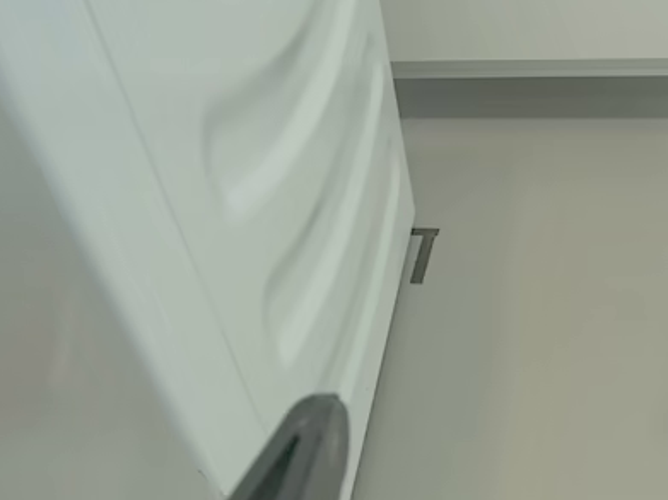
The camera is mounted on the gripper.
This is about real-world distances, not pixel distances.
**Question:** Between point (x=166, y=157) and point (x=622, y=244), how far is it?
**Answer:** 55.7 centimeters

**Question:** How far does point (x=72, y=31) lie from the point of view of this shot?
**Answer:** 30.6 centimeters

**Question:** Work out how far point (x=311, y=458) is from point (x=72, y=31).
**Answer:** 24.3 centimeters

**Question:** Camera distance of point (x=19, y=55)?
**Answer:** 28.0 centimeters

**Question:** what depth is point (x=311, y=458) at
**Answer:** 9.7 centimeters

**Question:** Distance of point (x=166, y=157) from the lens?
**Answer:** 36.3 centimeters

